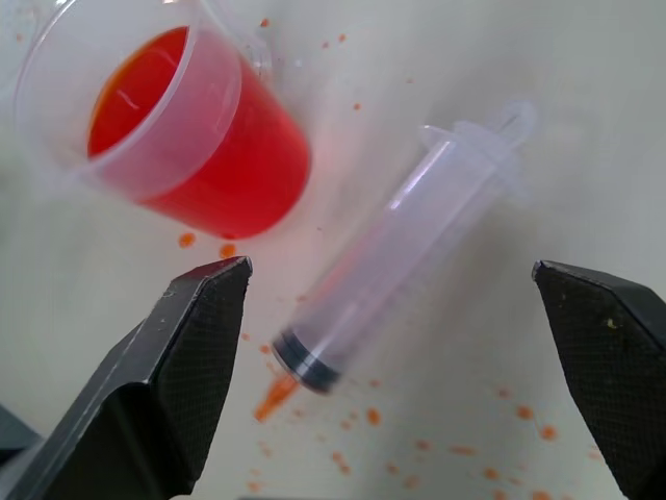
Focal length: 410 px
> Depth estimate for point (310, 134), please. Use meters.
I'd estimate 0.223 meters.
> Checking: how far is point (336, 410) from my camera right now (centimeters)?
I'd estimate 18.8 centimeters.
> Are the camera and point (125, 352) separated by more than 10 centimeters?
no
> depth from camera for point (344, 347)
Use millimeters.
That's 187 millimeters.
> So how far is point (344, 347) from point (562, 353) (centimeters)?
Roughly 10.8 centimeters in a straight line.
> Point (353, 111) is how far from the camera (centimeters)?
Its depth is about 21.6 centimeters.
